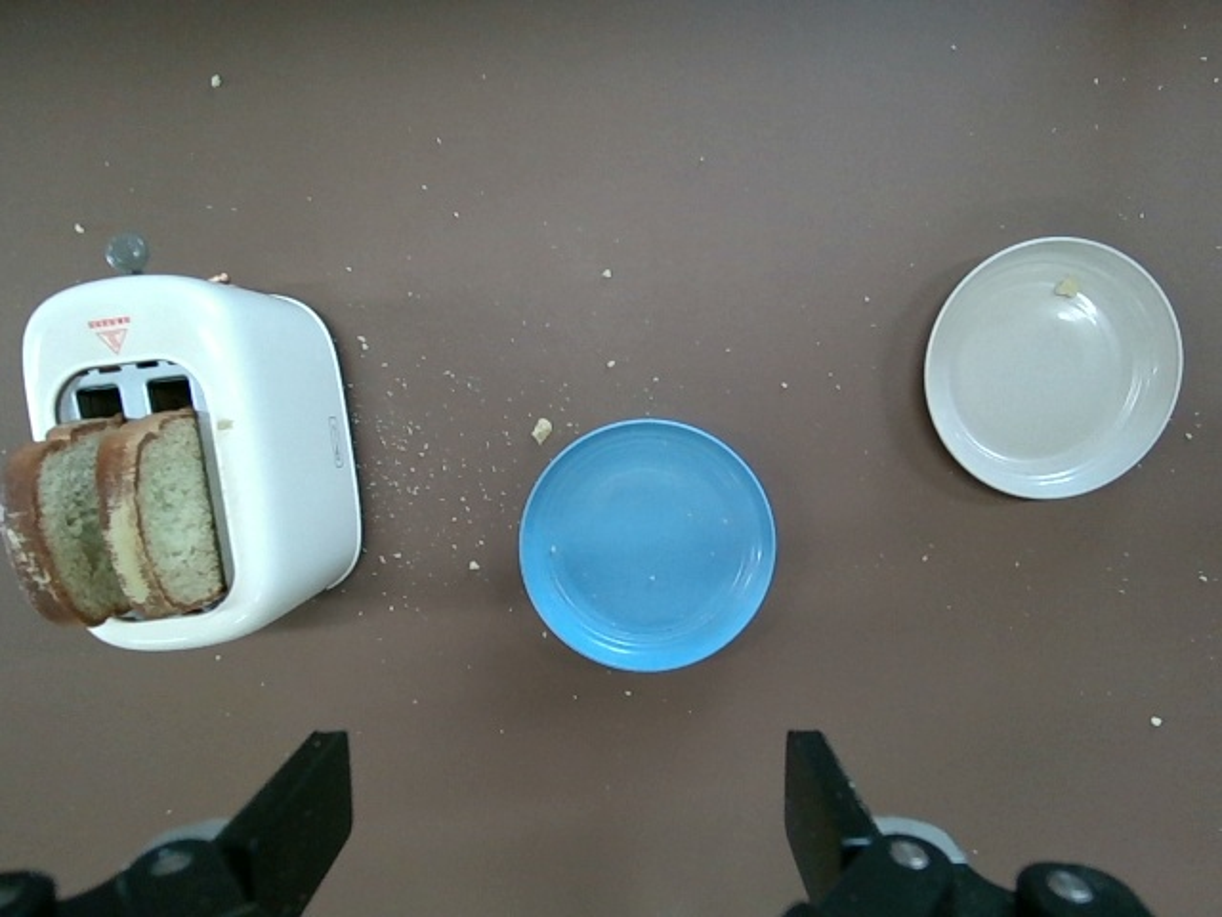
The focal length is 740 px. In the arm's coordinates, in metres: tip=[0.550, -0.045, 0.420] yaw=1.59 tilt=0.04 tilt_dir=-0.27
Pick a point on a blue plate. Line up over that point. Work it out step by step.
Blue plate: pixel (646, 549)
Going straight down, the gripper lands at: (611, 477)
Gap right in the image ≈ 0.027 m
Gap up in the image ≈ -0.058 m
Image right, in the arm's axes = (cos(yaw), sin(yaw)) = (cos(1.59), sin(1.59)) = (-0.019, 1.000)
Image up, in the arm's axes = (-sin(yaw), cos(yaw)) = (-1.000, -0.019)
Move = gap right × image right + gap up × image up = 0.027 × (-0.019, 1.000) + (-0.058) × (-1.000, -0.019) = (0.057, 0.028) m
New position = tip + move = (0.550, -0.045) + (0.057, 0.028) = (0.607, -0.017) m
Length of the move = √(0.057² + 0.028²) = 0.064 m
Already lined up (within 0.02 m)? 0.064 ≥ 0.02, so no
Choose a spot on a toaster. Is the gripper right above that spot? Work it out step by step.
Toaster: pixel (138, 344)
Going straight down, the gripper lands at: (611, 477)
Gap right in the image ≈ -0.265 m
Gap up in the image ≈ 0.103 m
Image right, in the arm's axes = (cos(yaw), sin(yaw)) = (cos(1.59), sin(1.59)) = (-0.019, 1.000)
Image up, in the arm's axes = (-sin(yaw), cos(yaw)) = (-1.000, -0.019)
Move = gap right × image right + gap up × image up = -0.265 × (-0.019, 1.000) + 0.103 × (-1.000, -0.019) = (-0.098, -0.267) m
New position = tip + move = (0.550, -0.045) + (-0.098, -0.267) = (0.452, -0.312) m
Length of the move = √((-0.098)² + (-0.267)²) = 0.284 m
Lined up (within 0.02 m)? 0.284 ≥ 0.02, so no
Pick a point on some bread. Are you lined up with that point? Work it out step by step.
Bread: pixel (48, 524)
Going straight down, the gripper lands at: (611, 477)
Gap right in the image ≈ -0.276 m
Gap up in the image ≈ 0.012 m, after correcting for the viewing angle (in raw pixels, the point is below the landing spot)
Image right, in the arm's axes = (cos(yaw), sin(yaw)) = (cos(1.59), sin(1.59)) = (-0.019, 1.000)
Image up, in the arm's axes = (-sin(yaw), cos(yaw)) = (-1.000, -0.019)
Move = gap right × image right + gap up × image up = -0.276 × (-0.019, 1.000) + 0.012 × (-1.000, -0.019) = (-0.007, -0.276) m
New position = tip + move = (0.550, -0.045) + (-0.007, -0.276) = (0.543, -0.321) m
Length of the move = √((-0.007)² + (-0.276)²) = 0.276 m
Lined up (within 0.02 m)? 0.276 ≥ 0.02, so no
